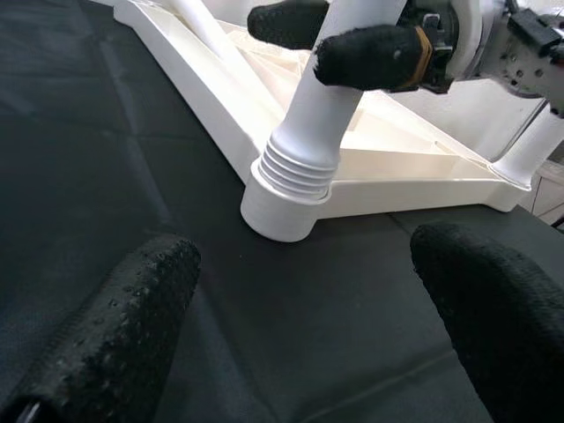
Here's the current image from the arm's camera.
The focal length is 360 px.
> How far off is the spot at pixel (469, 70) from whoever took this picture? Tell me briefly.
The estimated depth of the spot at pixel (469, 70) from the camera is 9.1 inches.
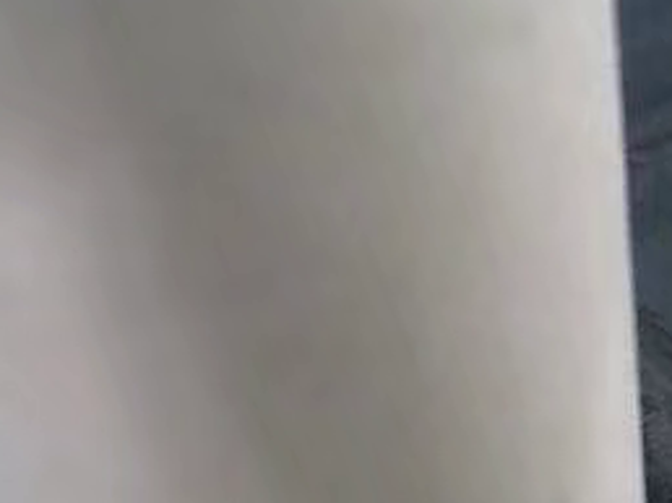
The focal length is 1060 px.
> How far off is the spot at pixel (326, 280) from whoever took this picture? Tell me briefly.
The estimated depth of the spot at pixel (326, 280) from the camera is 2.1 inches.
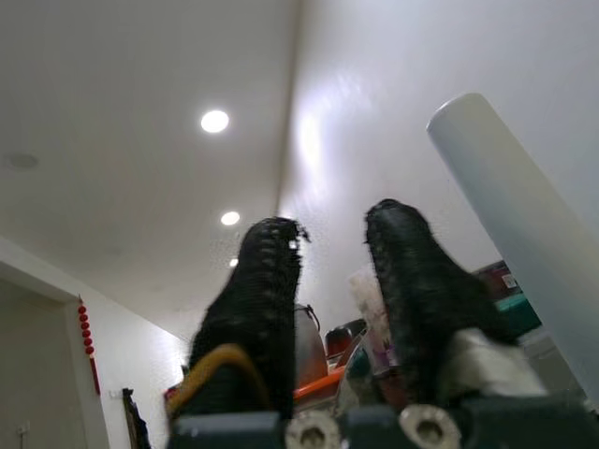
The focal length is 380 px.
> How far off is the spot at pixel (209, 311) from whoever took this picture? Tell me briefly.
The estimated depth of the spot at pixel (209, 311) from the camera is 3.2 inches.
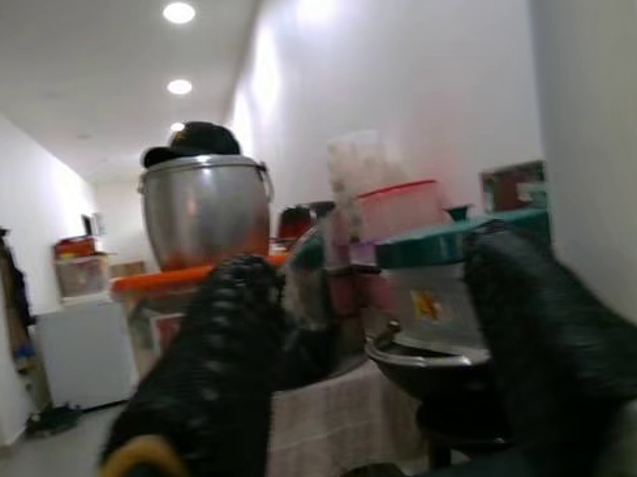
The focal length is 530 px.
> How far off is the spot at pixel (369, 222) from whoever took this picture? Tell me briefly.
The estimated depth of the spot at pixel (369, 222) from the camera is 48.4 inches.
